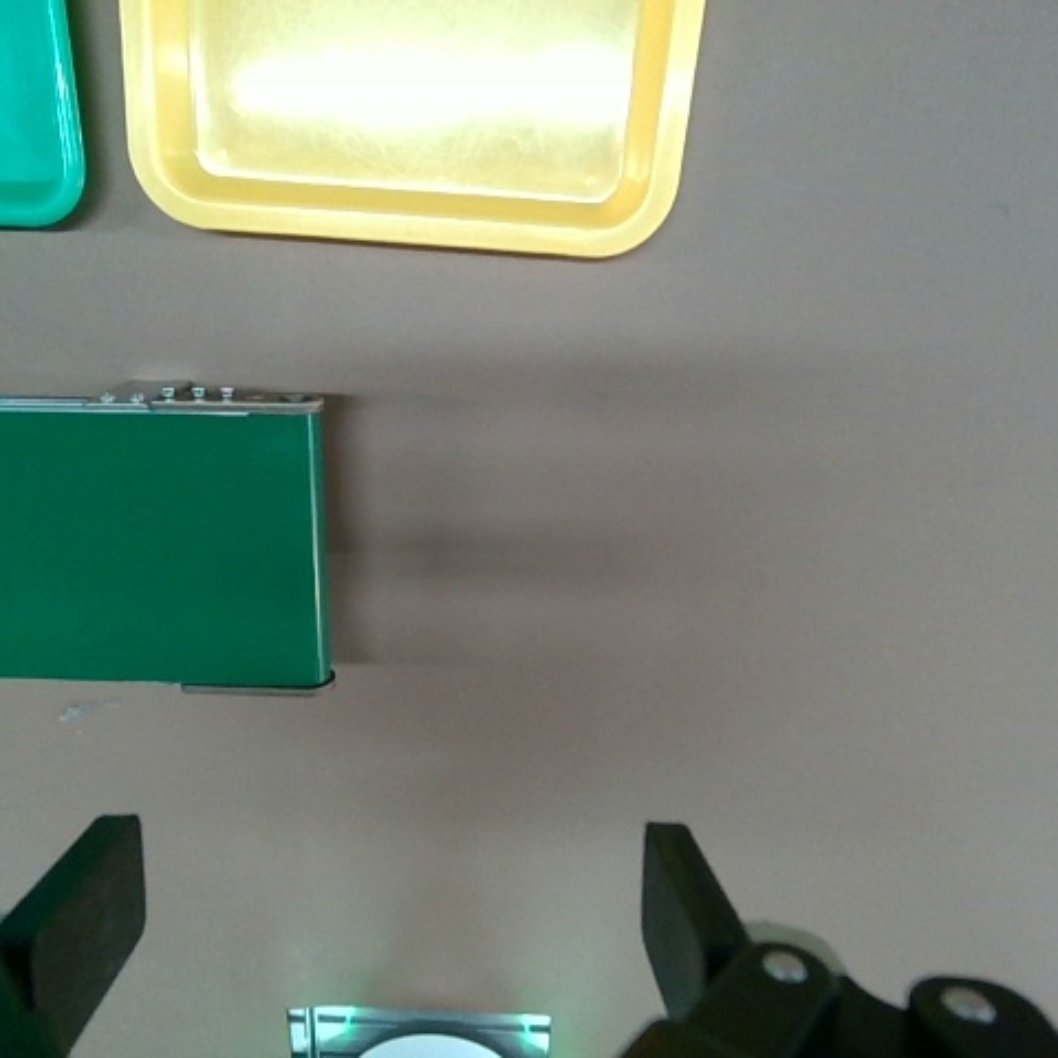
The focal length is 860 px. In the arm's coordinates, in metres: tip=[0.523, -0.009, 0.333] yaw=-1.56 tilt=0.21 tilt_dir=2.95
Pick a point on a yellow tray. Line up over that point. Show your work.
Yellow tray: at (455, 122)
Where the gripper would land: (457, 449)
Gap right in the picture ~ 0.001 m
Gap up in the picture ~ 0.168 m
Picture right, in the arm's axes = (cos(yaw), sin(yaw)) = (cos(-1.56), sin(-1.56)) = (0.011, -1.000)
Picture up, in the arm's axes = (-sin(yaw), cos(yaw)) = (1.000, 0.011)
Move = gap right * picture right + gap up * picture up = 0.001 * (0.011, -1.000) + 0.168 * (1.000, 0.011) = (0.168, 0.001) m
Goal = tip + move = (0.523, -0.009) + (0.168, 0.001) = (0.691, -0.008) m
Length of the move = sqrt(0.168**2 + 0.001**2) = 0.168 m
Lined up before the move (within 0.02 m)? 0.168 >= 0.02, so no
